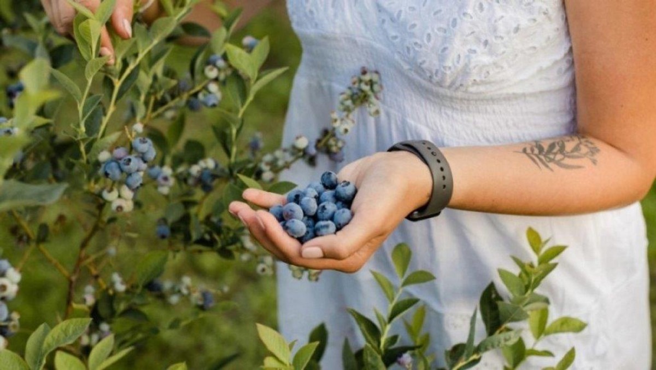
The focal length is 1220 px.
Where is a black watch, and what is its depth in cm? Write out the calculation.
Location: (435, 171)
Edge pixels: (421, 140), (439, 213)
Size in the image = √((439 - 421)² + (213 - 140)²) = 75 px
Real size ≈ 6.0 cm
Depth = focal length · real size / size in the image = 1220 · 6.0 / 75 = 97.6 cm
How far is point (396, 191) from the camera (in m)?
0.91
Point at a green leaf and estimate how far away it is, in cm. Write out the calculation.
Location: (490, 308)
Edge pixels: (489, 283), (491, 334)
Size in the image = √((491 - 489)² + (334 - 283)²) = 51 px
Real size ≈ 4.4 cm
Depth = focal length · real size / size in the image = 1220 · 4.4 / 51 = 105.3 cm
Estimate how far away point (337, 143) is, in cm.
114.7
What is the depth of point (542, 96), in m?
1.08
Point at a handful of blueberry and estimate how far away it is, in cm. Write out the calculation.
Location: (317, 208)
Edge pixels: (281, 225), (356, 189)
Size in the image = √((356 - 281)² + (225 - 189)²) = 83 px
Real size ≈ 6.2 cm
Depth = focal length · real size / size in the image = 1220 · 6.2 / 83 = 91.1 cm
